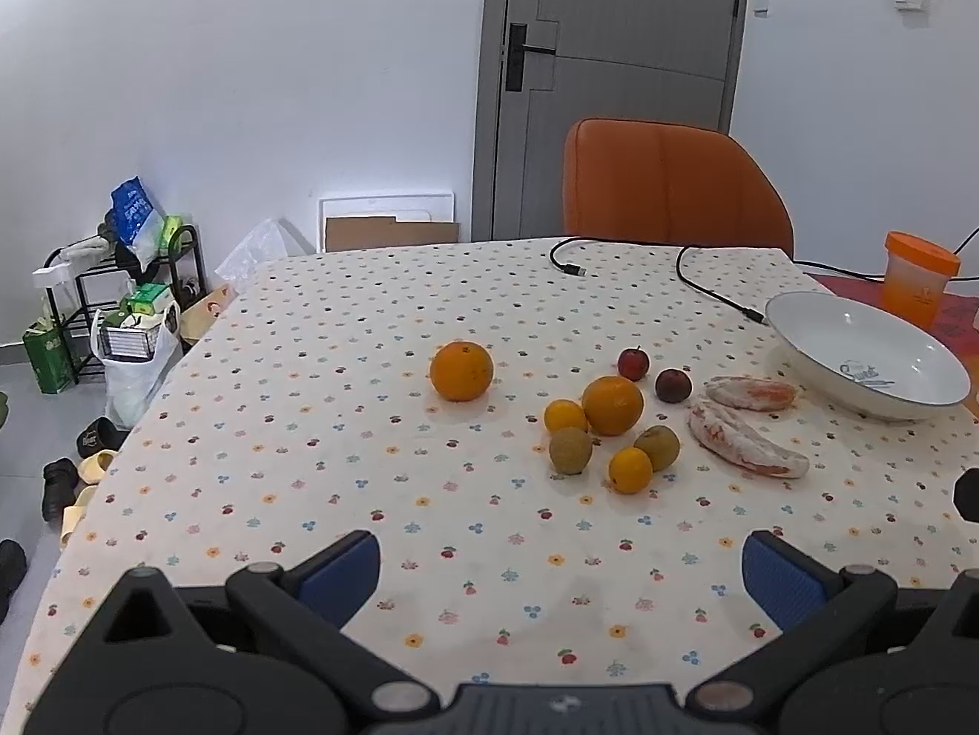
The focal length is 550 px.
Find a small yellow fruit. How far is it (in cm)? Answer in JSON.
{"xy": [629, 470], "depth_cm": 30.3}
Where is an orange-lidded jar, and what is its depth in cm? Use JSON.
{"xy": [922, 265], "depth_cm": 53.3}
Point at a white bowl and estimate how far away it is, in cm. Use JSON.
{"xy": [864, 355], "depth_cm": 48.5}
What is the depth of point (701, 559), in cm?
26.8
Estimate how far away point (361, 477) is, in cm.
30.2
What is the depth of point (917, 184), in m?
0.99
